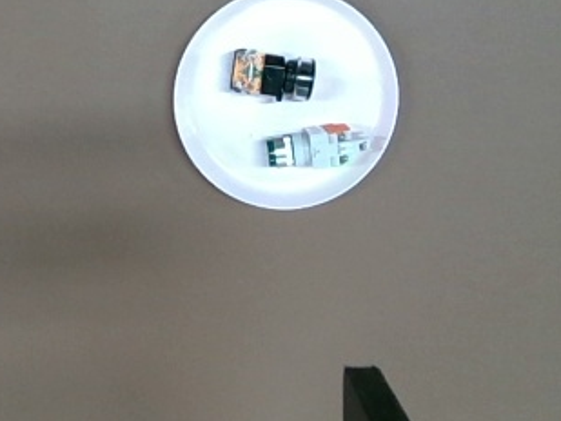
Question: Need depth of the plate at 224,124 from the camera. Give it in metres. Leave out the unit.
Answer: 0.599

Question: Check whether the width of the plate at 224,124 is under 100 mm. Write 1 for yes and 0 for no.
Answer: 0

